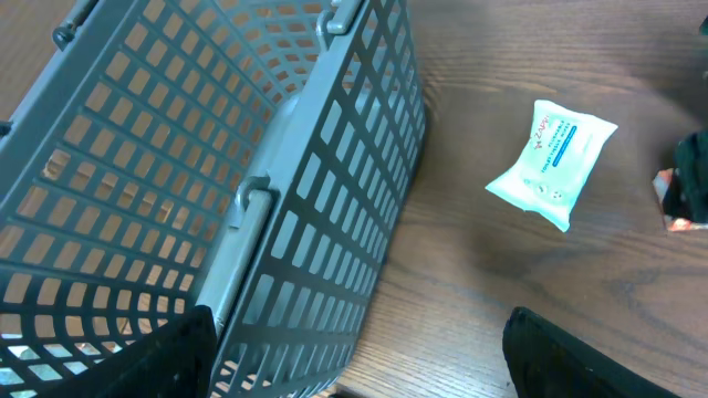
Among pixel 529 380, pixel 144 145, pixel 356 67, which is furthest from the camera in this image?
pixel 144 145

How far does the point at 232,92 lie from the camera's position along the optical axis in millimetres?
455

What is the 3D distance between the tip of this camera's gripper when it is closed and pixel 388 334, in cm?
32.0

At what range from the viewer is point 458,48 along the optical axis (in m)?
0.498

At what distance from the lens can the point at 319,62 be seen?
0.177 metres

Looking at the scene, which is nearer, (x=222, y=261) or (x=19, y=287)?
(x=222, y=261)

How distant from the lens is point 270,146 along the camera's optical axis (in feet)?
1.669

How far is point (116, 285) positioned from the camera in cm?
36.2

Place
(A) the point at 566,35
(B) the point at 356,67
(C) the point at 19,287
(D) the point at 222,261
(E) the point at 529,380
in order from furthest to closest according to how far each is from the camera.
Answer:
(A) the point at 566,35, (C) the point at 19,287, (B) the point at 356,67, (D) the point at 222,261, (E) the point at 529,380

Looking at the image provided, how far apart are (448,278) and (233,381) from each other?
278 millimetres

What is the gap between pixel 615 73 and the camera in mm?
402

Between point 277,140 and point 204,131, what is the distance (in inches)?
4.25

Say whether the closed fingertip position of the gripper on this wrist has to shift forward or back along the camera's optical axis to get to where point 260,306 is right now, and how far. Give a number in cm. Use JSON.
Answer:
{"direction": "forward", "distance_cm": 7.5}

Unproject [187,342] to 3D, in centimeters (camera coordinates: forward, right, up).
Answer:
(8.5, -4.0, -3.4)

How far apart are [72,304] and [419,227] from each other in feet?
1.164

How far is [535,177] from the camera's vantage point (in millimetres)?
367

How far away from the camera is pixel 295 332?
22.0cm

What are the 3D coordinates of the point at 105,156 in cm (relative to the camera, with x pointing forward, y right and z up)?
(33.5, -23.6, 4.0)

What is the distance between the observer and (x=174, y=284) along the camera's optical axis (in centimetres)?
42.3

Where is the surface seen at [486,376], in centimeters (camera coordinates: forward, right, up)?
(34.3, 12.5, -17.0)

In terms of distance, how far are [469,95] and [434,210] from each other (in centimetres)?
16.2

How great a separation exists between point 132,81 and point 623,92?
1.687ft

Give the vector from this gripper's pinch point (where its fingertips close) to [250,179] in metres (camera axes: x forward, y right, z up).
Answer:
(0.058, -0.044, 0.042)

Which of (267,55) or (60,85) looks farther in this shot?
(267,55)

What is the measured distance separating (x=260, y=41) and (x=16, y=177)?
0.283 m

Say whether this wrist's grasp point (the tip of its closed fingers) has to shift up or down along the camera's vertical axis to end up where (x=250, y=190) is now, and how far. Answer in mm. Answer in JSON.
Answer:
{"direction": "up", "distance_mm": 37}

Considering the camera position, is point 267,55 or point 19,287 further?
point 267,55
